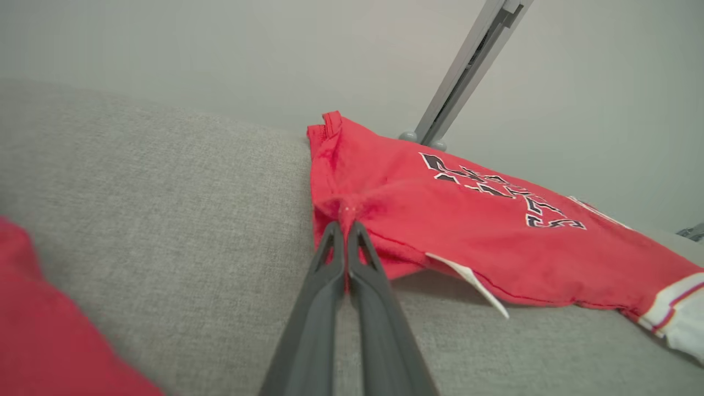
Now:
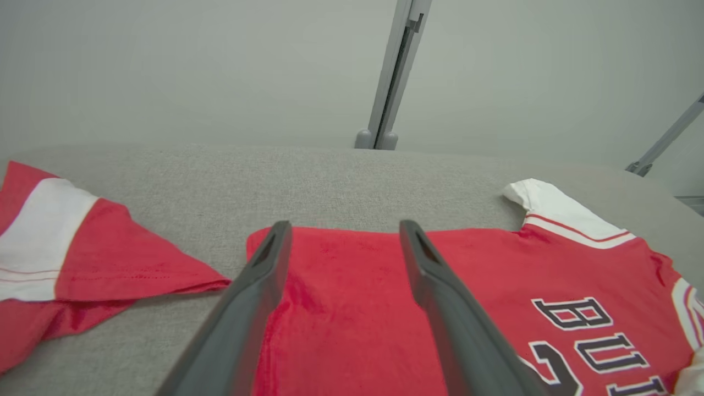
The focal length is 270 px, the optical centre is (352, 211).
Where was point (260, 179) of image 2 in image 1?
[288, 195]
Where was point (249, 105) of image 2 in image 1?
[283, 75]
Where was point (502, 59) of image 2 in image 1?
[594, 84]
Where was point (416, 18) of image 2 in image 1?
[512, 10]
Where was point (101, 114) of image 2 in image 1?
[104, 49]
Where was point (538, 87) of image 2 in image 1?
[619, 126]
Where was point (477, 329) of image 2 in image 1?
on the gripper
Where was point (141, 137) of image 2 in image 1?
[147, 87]
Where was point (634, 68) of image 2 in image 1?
out of view
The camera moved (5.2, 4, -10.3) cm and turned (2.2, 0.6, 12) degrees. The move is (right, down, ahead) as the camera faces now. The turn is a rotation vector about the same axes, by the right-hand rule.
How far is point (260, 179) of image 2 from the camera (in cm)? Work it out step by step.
Same point in image 1: (288, 195)
Lens distortion: small
With the camera's turn undone = (288, 195) rotated by (-2.2, -0.6, -12) degrees = (284, 219)
Parallax in y = 219 - 179 = 40 px
Pixels from centre = 219 - 211 = 8 px
Depth = (focal length * move down - pixels from centre * move ahead) / parallax = (270 * 4 - 8 * (-10.3)) / 40 = (1080 - (-82.4)) / 40 = 1162.4 / 40 = 29.1 cm
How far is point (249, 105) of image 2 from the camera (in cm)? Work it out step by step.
Same point in image 1: (283, 75)
Lens distortion: small
With the camera's turn undone = (283, 75) rotated by (-2.2, -0.6, -12) degrees = (256, 104)
Parallax in x = 256 - 249 = 7 px, too small to triangulate
Depth ~ 59.7 cm
